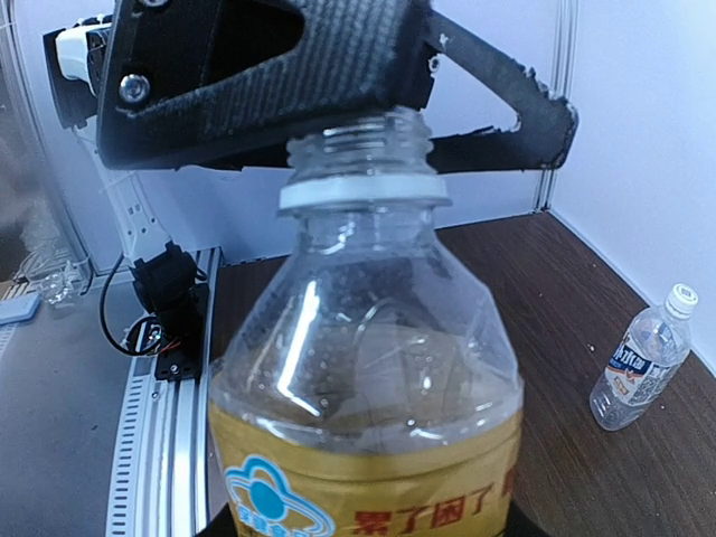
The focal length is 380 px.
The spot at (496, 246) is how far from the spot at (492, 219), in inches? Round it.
6
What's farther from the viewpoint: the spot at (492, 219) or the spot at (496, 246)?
spot at (492, 219)
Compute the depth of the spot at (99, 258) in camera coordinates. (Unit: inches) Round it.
25
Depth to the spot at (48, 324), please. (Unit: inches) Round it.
21
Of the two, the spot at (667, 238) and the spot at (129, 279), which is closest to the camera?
spot at (667, 238)
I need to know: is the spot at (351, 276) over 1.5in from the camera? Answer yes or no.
Yes
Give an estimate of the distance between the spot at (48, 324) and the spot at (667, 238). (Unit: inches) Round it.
44
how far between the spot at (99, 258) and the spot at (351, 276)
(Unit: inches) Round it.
31
